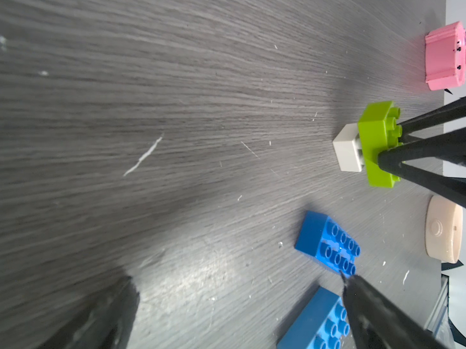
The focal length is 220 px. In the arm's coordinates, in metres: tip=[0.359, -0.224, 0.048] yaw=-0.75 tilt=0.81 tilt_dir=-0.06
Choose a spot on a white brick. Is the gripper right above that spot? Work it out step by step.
White brick: pixel (347, 152)
Spot straight below the gripper: (203, 265)
Gap right in the image ≈ 0.139 m
Gap up in the image ≈ 0.062 m
Image right, in the arm's axes = (cos(yaw), sin(yaw)) = (cos(-0.75), sin(-0.75)) = (0.732, -0.682)
Image up, in the arm's axes = (-sin(yaw), cos(yaw)) = (0.682, 0.732)
Move = gap right × image right + gap up × image up = 0.139 × (0.732, -0.682) + 0.062 × (0.682, 0.732) = (0.144, -0.049) m
New position = tip + move = (0.359, -0.224) + (0.144, -0.049) = (0.503, -0.273) m
Distance to move = √(0.144² + (-0.049)²) = 0.152 m
Lined up (within 0.02 m)? 0.152 ≥ 0.02, so no
